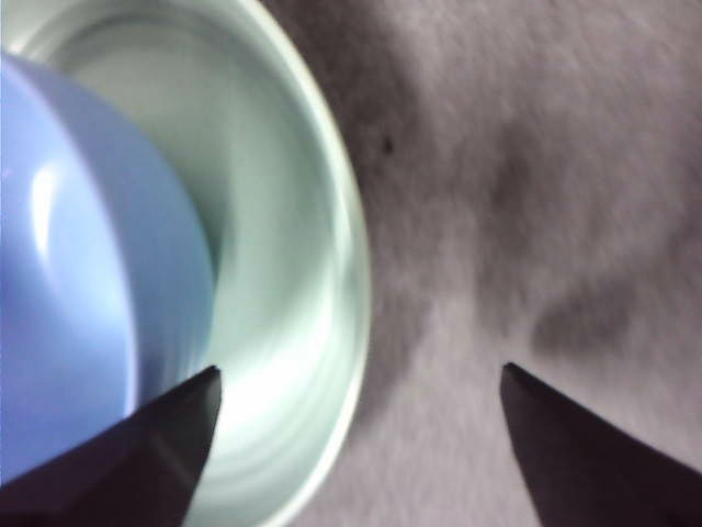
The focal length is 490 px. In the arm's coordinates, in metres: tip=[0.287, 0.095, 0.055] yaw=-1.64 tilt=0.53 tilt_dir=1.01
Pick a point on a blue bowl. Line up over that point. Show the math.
Blue bowl: pixel (89, 315)
Going straight down, the gripper lands at: (406, 349)
Gap right in the picture ≈ -0.108 m
Gap up in the picture ≈ 0.004 m
Picture right, in the arm's axes = (cos(yaw), sin(yaw)) = (cos(-1.64), sin(-1.64)) = (-0.069, -0.998)
Picture up, in the arm's axes = (-sin(yaw), cos(yaw)) = (0.998, -0.069)
Move = gap right * picture right + gap up * picture up = -0.108 * (-0.069, -0.998) + 0.004 * (0.998, -0.069) = (0.011, 0.108) m
New position = tip + move = (0.287, 0.095) + (0.011, 0.108) = (0.298, 0.203) m
Distance to move = sqrt(0.011^2 + 0.108^2) = 0.109 m
Lined up already (within 0.02 m)? 0.109 >= 0.02, so no
